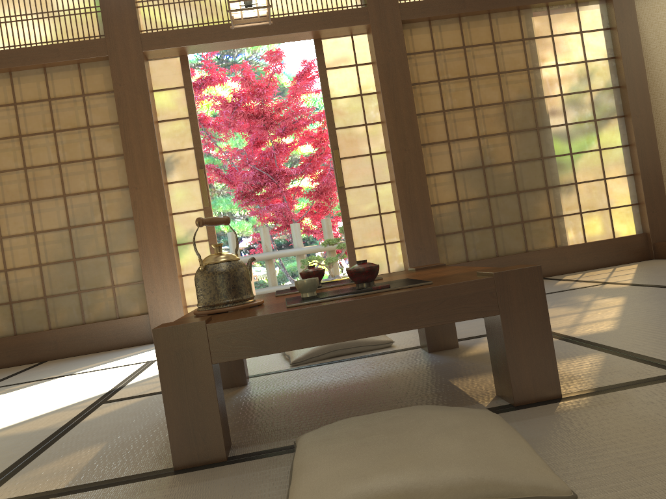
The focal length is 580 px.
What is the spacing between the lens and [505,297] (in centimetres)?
149

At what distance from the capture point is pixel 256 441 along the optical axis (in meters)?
1.54

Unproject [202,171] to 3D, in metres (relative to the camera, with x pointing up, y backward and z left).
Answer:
(0.62, -4.59, 1.04)

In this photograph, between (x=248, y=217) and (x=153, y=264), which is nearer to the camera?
(x=153, y=264)

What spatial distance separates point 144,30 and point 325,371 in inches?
135

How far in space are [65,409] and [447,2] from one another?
159 inches

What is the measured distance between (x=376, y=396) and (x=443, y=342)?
0.64 metres

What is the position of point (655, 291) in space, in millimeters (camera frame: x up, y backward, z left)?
(-220, -3030, -1696)

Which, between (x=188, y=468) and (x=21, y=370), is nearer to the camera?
(x=188, y=468)

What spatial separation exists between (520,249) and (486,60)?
62.4 inches

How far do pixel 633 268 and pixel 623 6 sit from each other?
2225mm

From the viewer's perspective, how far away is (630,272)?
406 cm

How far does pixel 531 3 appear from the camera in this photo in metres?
4.72

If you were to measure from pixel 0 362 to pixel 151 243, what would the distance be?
142cm

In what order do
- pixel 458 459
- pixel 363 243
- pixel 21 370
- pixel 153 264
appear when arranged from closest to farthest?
pixel 458 459 → pixel 21 370 → pixel 153 264 → pixel 363 243

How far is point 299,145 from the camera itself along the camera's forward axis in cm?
889

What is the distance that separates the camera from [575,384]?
5.22ft

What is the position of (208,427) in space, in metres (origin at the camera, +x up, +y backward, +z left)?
(-0.44, -1.41, 0.31)

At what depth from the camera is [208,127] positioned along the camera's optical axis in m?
8.04

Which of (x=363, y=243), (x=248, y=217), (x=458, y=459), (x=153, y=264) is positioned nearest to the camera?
(x=458, y=459)

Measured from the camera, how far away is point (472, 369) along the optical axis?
6.42 ft

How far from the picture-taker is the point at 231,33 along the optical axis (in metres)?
4.49

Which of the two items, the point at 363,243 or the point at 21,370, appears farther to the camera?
the point at 363,243
